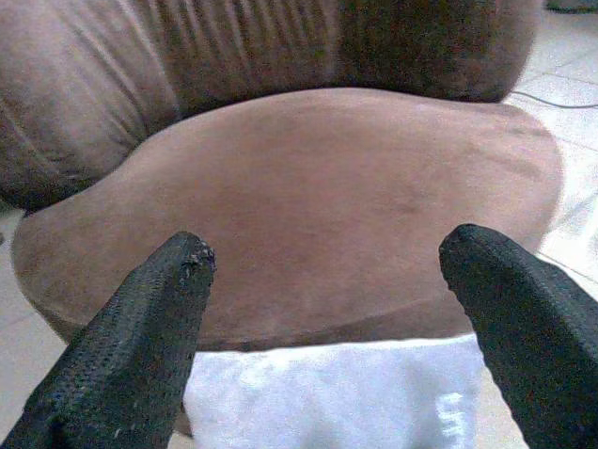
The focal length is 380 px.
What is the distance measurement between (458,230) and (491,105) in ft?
2.069

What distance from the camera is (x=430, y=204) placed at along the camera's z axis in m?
0.407

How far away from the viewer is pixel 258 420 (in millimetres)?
314

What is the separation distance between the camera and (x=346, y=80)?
2.454 ft

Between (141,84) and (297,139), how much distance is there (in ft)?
0.974

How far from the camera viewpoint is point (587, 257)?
33.29 inches

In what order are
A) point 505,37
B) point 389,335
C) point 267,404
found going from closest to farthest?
1. point 267,404
2. point 389,335
3. point 505,37

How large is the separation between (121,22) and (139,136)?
171 millimetres

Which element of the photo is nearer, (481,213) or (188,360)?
(188,360)

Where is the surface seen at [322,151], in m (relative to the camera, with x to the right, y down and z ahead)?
(0.029, -0.091, 0.479)

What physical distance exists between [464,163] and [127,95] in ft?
1.654

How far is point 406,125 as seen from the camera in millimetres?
528

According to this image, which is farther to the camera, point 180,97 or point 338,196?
point 180,97

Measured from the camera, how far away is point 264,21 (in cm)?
67.4

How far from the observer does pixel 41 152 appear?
0.463 meters

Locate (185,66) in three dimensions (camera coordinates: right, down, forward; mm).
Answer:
(-196, -273, 660)

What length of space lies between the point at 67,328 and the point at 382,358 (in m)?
0.327

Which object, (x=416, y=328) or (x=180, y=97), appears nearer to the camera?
(x=416, y=328)

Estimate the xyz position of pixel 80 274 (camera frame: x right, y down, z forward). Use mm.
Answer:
(-228, 52, 398)

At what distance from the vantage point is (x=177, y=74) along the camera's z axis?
66.0 centimetres

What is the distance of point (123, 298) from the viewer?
70 mm

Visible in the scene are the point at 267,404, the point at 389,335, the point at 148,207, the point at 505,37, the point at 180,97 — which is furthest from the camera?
the point at 180,97

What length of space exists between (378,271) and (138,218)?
0.268 m
